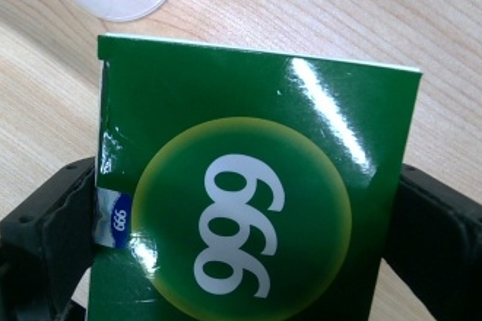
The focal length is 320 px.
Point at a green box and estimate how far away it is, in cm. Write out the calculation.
Location: (251, 145)
Endpoints: (96, 179), (394, 191)
Apparent span = sqrt((394 - 96)^2 + (191 - 179)^2) = 298 px
True span ≈ 6.6 cm
Distance = focal length * true span / apparent span = 320 * 6.6 / 298 = 7.1 cm
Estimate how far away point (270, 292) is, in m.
0.072
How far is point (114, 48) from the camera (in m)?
0.065
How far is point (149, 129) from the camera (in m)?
0.069
